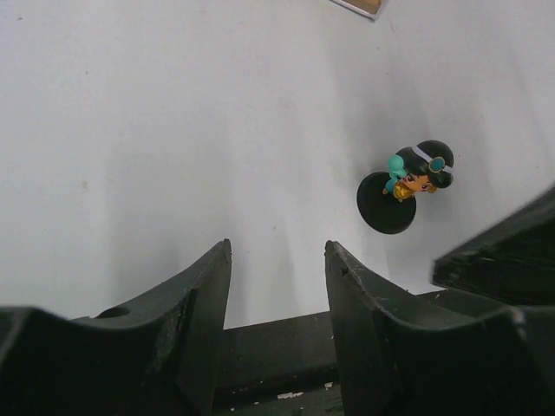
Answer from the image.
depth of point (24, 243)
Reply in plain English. Seen from the camera, point (24, 243) lies at a depth of 18.6 centimeters.
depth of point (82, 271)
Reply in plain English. Seen from the camera, point (82, 271) lies at a depth of 18.9 centimeters.
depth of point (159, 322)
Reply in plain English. Seen from the camera, point (159, 322) lies at a depth of 6.7 centimeters.
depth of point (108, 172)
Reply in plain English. Seen from the camera, point (108, 172) lies at a depth of 20.7 centimeters.
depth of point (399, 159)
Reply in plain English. Seen from the camera, point (399, 159) lies at a depth of 20.0 centimeters.
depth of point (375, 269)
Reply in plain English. Seen from the camera, point (375, 269) lies at a depth of 23.1 centimeters.
